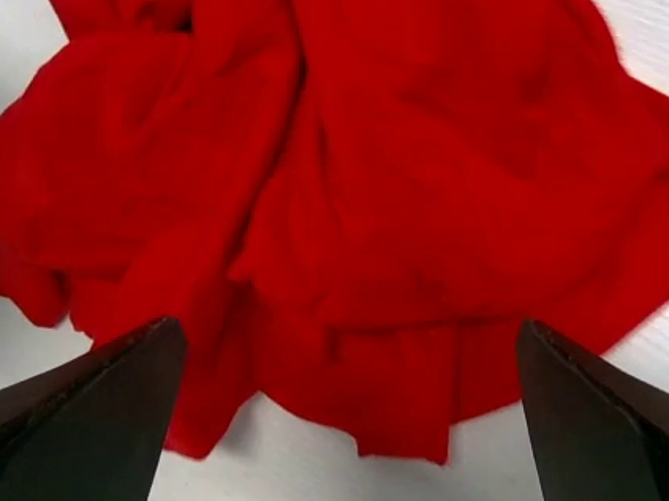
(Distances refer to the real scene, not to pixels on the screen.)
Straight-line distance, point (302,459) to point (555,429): 165mm.
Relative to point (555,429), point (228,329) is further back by 132mm.
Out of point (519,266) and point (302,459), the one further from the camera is point (302,459).
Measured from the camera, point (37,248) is 261mm away.
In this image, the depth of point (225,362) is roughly 246mm.
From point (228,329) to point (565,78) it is 155mm.
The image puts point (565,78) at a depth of 205mm.
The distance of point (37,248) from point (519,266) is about 192mm.
